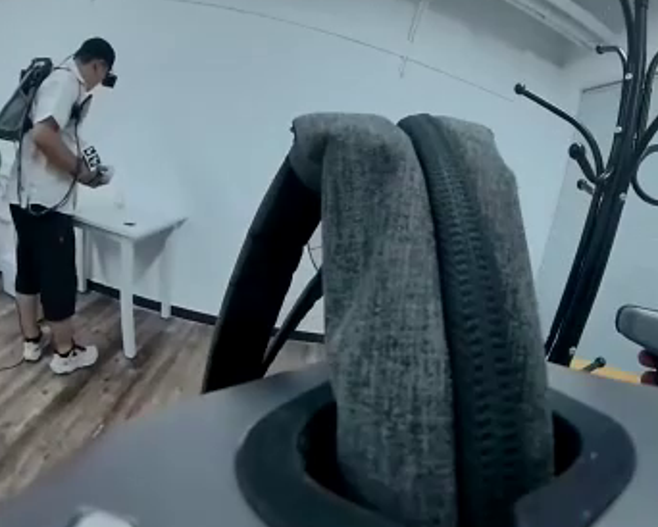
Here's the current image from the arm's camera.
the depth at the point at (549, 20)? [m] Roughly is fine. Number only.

1.1

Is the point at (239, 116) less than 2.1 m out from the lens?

Yes

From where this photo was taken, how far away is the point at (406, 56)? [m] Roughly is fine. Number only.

1.5

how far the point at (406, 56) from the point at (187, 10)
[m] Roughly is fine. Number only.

1.5

